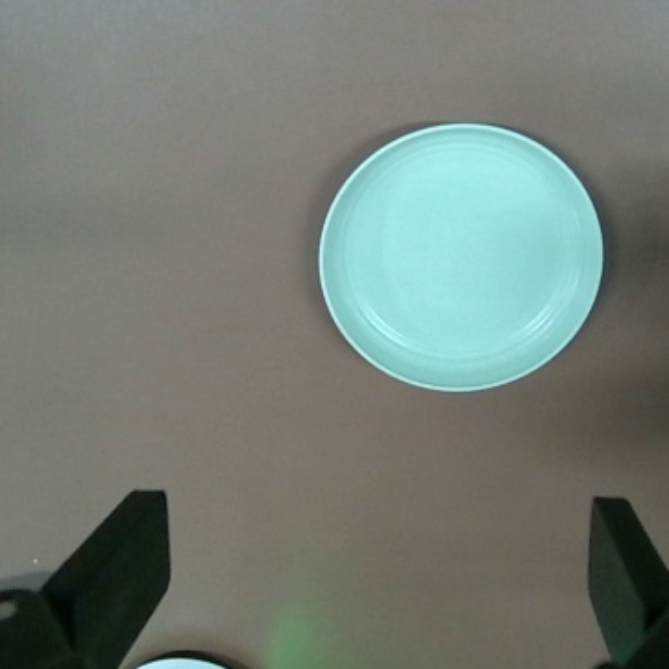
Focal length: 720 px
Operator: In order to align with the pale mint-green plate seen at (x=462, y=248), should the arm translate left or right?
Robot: right
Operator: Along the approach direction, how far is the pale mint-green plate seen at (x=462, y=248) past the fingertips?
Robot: 0.362m
